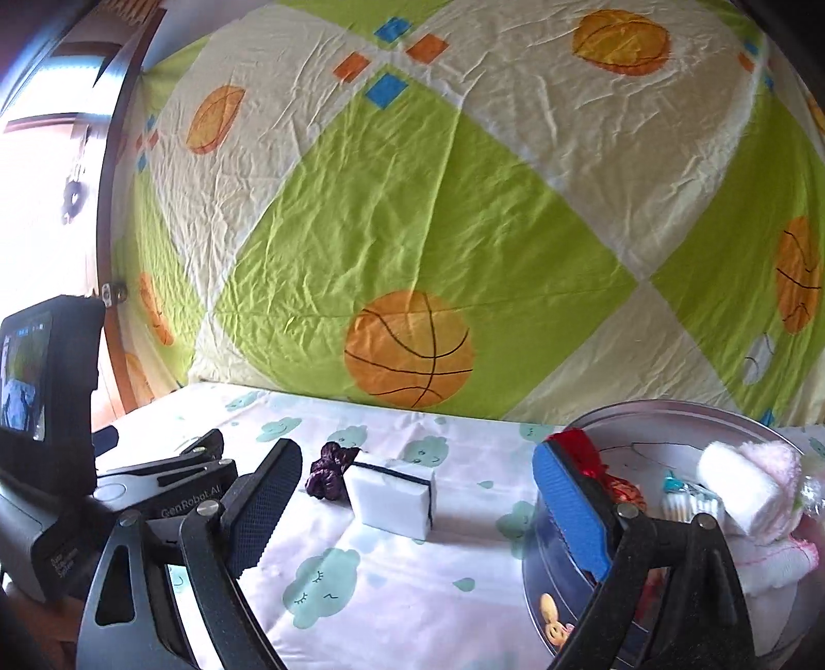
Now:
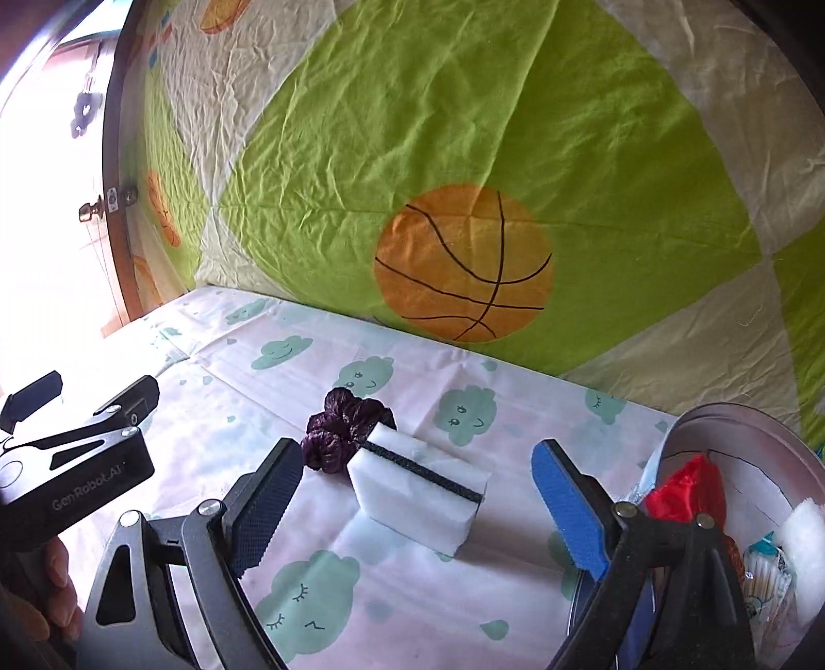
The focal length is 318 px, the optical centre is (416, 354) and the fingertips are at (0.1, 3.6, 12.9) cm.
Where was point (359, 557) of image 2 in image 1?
[358, 549]
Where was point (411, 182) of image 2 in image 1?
[364, 292]
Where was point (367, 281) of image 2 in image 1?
[340, 369]
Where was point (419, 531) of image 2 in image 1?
[399, 526]
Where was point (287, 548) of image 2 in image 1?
[304, 549]
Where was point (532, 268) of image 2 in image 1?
[457, 342]
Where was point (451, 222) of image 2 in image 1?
[395, 319]
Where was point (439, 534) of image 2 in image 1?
[413, 526]
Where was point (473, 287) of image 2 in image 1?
[417, 363]
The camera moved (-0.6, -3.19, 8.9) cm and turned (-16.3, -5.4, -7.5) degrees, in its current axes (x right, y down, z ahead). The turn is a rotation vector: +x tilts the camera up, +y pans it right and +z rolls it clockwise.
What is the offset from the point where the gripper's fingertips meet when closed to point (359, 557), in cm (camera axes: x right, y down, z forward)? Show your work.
In image 1: (358, 549)
Lens distortion: noticeable, but triangulation still works here
With the camera's turn undone = (358, 549) rotated by (16.3, 5.4, 7.5) degrees = (377, 433)
Parallax in y = 433 - 557 = -124 px
Pixels from centre = 433 - 354 = 79 px
Depth = (focal length * move down - pixels from centre * move ahead) / parallax = (318 * (-3.19) - 79 * 8.9) / (-124) = (-1014.42 - 703.1) / (-124) = -1717.52 / (-124) = 13.9 cm
Right of the camera ~ -3.0 cm
Down from the camera ~ 10.6 cm
From the fingertips = (right, down, depth) - fingertips = (-3.0, 10.6, 13.9) - (0.1, 3.6, 12.9) = (-3.1, 7.0, 1.0) cm
Is that point where the fingertips would close? no
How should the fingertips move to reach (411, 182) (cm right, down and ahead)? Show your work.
In image 1: (364, 292)
Lens distortion: too large to triangulate
Estimated depth ~ 21.0 cm
Right of the camera ~ -0.4 cm
Down from the camera ~ -12.8 cm
From the fingertips = (right, down, depth) - fingertips = (-0.4, -12.8, 21.0) - (0.1, 3.6, 12.9) = (-0.5, -16.4, 8.1) cm
Is that point where the fingertips would close? no
